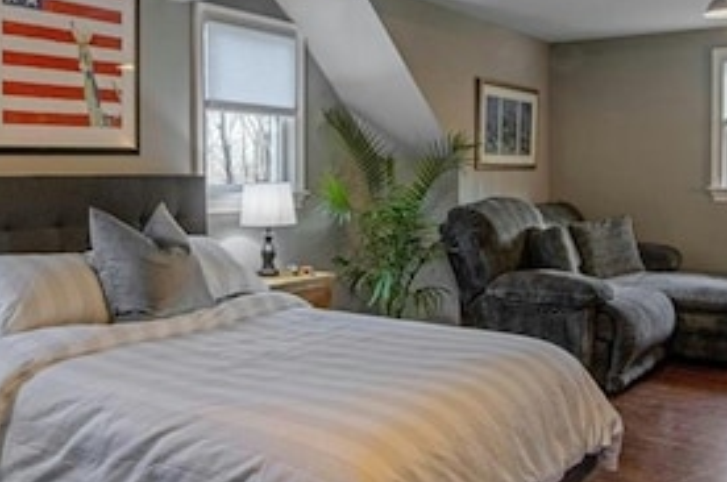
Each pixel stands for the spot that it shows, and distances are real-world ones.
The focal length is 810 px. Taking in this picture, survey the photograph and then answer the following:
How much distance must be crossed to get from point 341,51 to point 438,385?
10.4ft

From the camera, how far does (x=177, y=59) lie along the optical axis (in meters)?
4.15

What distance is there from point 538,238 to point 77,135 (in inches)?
117

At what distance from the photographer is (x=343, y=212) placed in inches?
201

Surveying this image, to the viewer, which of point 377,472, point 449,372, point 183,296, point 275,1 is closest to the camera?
point 377,472

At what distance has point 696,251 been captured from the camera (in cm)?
664

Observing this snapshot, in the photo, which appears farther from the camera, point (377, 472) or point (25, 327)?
point (25, 327)

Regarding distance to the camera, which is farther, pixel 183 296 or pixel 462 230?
pixel 462 230

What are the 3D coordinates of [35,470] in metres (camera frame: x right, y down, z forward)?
(-0.95, 0.66, 2.30)

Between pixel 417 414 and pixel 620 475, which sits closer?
pixel 417 414

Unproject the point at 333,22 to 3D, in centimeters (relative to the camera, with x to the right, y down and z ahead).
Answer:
(-19, -133, 480)

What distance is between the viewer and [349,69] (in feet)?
16.9

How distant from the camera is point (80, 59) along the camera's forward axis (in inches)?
143

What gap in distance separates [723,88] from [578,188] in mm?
1359

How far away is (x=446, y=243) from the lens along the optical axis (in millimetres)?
5201

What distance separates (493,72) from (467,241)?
5.43 feet

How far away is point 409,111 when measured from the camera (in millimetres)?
5345

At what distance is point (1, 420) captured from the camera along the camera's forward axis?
2.41 m

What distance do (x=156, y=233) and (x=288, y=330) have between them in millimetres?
857

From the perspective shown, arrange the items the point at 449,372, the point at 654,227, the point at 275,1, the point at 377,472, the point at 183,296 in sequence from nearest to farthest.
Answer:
the point at 377,472 → the point at 449,372 → the point at 183,296 → the point at 275,1 → the point at 654,227

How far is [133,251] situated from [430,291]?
2.77m

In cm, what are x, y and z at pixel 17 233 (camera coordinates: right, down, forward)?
(-148, -3, 330)

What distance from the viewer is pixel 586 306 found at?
15.5 ft
